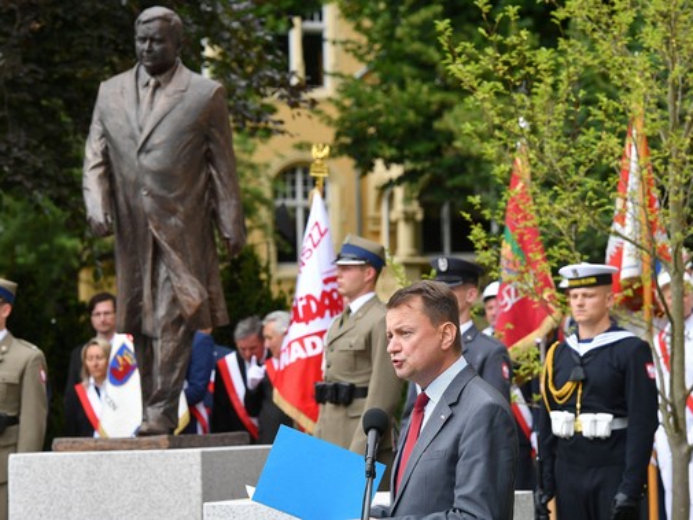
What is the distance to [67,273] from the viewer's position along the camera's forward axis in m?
27.6

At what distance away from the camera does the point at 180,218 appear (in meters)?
11.1

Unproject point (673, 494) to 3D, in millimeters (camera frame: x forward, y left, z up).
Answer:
(10121, -1801, -1294)

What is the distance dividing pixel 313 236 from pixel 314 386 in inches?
98.2

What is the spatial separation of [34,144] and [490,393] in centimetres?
1265

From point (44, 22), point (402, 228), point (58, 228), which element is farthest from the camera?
point (402, 228)

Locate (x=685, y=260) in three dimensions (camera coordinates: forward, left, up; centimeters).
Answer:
(1091, -201, 0)

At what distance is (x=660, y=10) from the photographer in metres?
10.0

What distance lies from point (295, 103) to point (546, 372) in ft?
31.9

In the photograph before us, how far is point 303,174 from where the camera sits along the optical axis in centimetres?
4778

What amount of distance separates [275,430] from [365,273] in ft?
10.9

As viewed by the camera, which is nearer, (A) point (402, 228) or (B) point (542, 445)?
(B) point (542, 445)

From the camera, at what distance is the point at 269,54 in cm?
2055

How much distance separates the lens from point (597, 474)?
9.97 m

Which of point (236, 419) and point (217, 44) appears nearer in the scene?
point (236, 419)

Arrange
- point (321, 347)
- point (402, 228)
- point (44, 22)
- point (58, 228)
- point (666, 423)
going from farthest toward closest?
point (402, 228), point (58, 228), point (44, 22), point (321, 347), point (666, 423)

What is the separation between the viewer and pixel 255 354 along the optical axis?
1522 cm

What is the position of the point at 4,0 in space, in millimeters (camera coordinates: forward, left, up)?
(17414, 3239, 2459)

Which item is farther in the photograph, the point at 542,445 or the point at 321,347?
the point at 321,347

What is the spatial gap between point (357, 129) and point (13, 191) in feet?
38.6

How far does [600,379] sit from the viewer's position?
10.0 m

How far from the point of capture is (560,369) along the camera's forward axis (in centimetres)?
1035

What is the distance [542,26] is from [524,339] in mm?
15043
